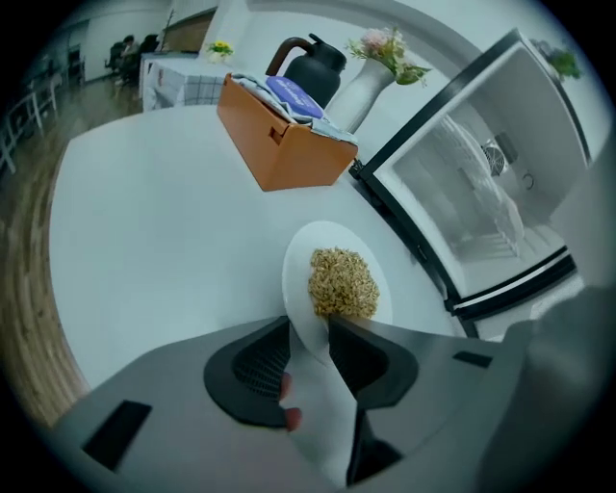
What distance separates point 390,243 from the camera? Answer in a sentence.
Point 390,243 has a depth from the camera of 0.260 m.
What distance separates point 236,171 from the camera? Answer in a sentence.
Point 236,171 has a depth from the camera of 0.155 m.
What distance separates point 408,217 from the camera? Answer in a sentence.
Point 408,217 has a depth from the camera of 0.250 m.
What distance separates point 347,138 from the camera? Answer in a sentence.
Point 347,138 has a depth from the camera of 0.159 m.
